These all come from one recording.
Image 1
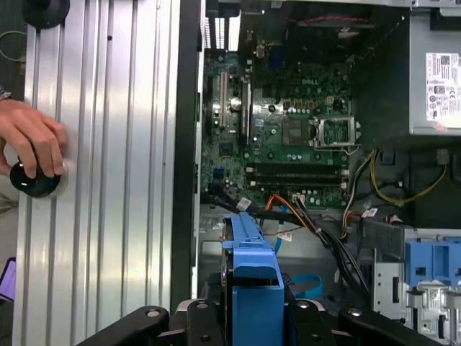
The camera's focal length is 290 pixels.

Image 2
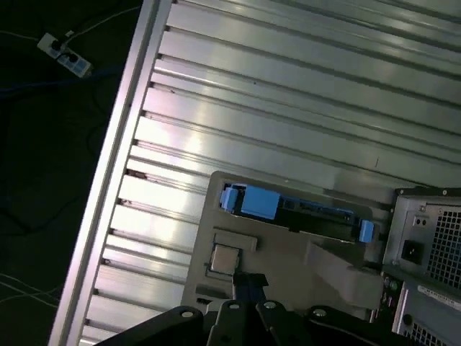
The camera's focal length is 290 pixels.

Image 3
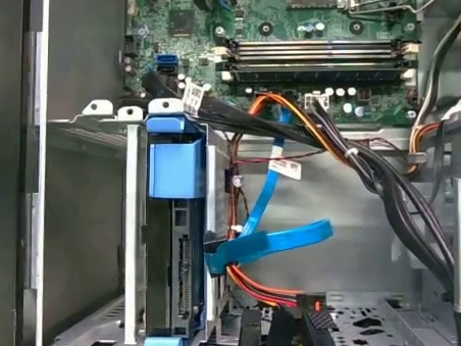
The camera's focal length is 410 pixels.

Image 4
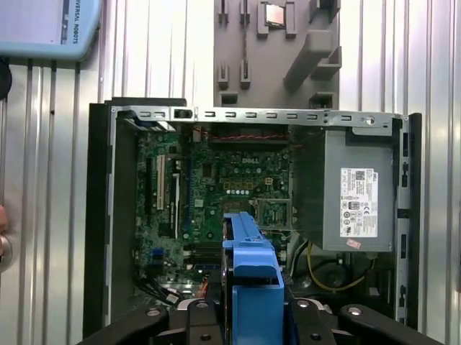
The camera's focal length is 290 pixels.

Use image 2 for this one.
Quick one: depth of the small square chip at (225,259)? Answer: 355 millimeters.
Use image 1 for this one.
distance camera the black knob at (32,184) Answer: 417 millimeters.
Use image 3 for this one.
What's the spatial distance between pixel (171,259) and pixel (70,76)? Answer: 128 millimeters.
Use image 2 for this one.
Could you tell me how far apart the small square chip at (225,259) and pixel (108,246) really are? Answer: 154 millimeters.
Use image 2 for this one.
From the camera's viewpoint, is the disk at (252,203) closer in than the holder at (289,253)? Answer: Yep.
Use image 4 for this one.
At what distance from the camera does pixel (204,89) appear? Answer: 481 millimeters.
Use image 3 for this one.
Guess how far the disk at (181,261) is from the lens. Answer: 201 millimeters.
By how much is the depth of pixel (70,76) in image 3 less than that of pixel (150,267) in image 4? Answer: 205 millimeters.
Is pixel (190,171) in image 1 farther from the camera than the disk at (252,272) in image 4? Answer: Yep.
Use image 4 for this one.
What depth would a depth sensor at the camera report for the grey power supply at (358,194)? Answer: 321 millimeters.
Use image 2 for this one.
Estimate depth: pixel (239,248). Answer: 363 millimeters.
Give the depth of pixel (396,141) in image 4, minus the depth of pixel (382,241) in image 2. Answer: -63 millimeters.
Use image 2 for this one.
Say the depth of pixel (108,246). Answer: 373 millimeters.
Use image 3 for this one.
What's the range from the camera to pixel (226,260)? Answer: 151 millimeters.
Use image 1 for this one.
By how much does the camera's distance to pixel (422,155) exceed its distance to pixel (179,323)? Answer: 332 millimeters.
